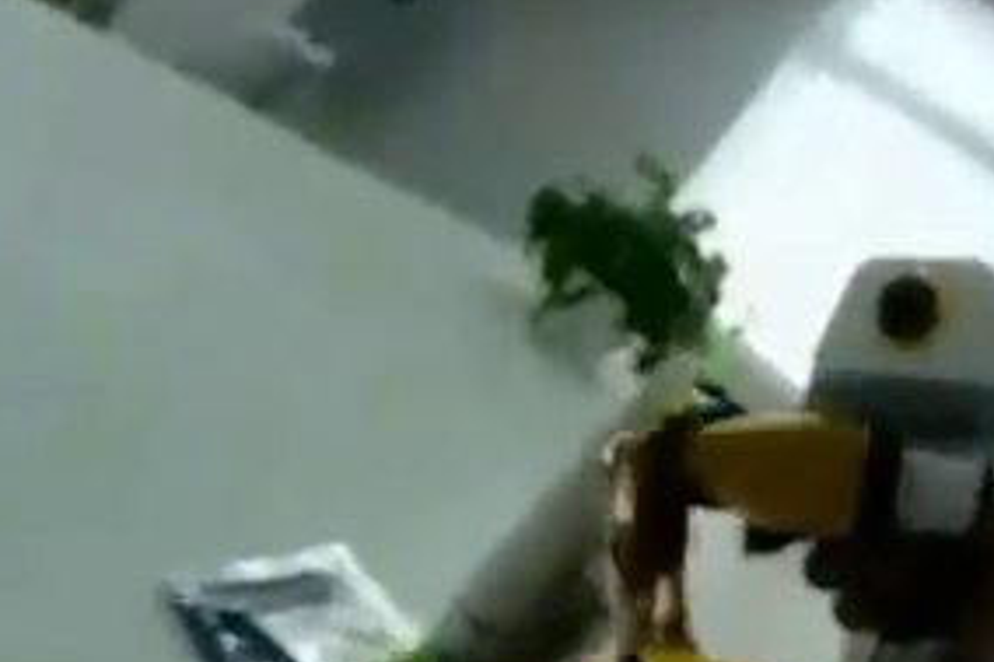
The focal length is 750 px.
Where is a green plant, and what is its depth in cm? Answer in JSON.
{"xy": [631, 250], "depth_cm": 113.3}
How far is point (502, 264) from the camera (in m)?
1.610
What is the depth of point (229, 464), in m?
0.335
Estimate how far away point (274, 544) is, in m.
0.308
